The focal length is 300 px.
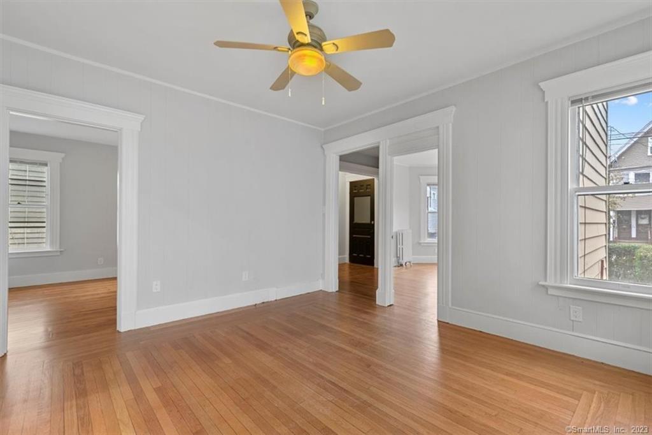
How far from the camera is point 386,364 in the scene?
250cm

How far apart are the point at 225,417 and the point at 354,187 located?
7140 millimetres

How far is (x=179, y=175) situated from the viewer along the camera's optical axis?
3648 millimetres

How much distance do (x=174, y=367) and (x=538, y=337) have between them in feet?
10.6

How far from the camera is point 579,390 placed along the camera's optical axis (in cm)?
211

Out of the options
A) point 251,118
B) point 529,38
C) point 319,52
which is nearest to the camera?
point 319,52

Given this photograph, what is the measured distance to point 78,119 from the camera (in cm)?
301

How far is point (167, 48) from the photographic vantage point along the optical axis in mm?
2787

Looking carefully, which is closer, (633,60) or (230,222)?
(633,60)

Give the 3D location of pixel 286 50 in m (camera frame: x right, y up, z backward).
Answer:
(-0.27, 1.15, -2.09)

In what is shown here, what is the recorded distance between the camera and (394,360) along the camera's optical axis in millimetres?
2586

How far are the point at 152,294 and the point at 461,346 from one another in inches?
130

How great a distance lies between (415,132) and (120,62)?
131 inches

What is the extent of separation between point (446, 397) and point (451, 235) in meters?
1.87

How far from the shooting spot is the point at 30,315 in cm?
373

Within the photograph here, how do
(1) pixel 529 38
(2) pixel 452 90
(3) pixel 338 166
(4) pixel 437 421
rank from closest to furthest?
(4) pixel 437 421
(1) pixel 529 38
(2) pixel 452 90
(3) pixel 338 166

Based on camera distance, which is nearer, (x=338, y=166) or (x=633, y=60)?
(x=633, y=60)

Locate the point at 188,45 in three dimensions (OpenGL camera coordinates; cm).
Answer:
(-124, 155, -274)

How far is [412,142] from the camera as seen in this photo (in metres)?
3.91

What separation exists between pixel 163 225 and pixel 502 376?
11.8 feet

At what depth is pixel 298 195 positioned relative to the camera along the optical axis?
4.89 metres

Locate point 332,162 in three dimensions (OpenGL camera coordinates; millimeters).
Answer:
(113, 919, -5145)

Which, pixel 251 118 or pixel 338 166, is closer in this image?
pixel 251 118
